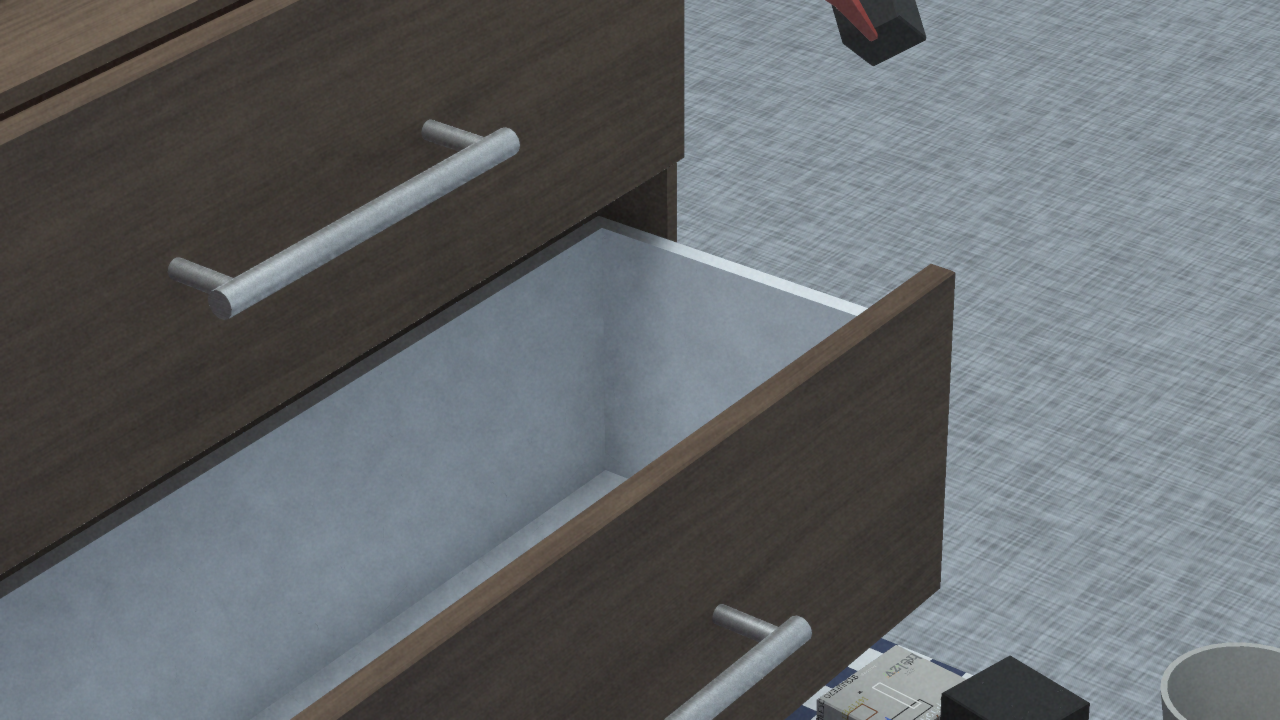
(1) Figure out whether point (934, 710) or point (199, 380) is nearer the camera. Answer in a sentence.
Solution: Point (199, 380) sits closer.
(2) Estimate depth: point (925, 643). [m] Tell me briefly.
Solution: Approximately 3.09 metres.
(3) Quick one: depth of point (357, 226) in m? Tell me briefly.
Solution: Roughly 1.12 metres from the viewpoint.
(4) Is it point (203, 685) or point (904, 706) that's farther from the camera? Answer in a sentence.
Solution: I'd go with point (904, 706).
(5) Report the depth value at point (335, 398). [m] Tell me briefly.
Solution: Depth: 1.26 metres.
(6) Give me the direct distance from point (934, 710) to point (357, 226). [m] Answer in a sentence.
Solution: I get 0.51 metres.
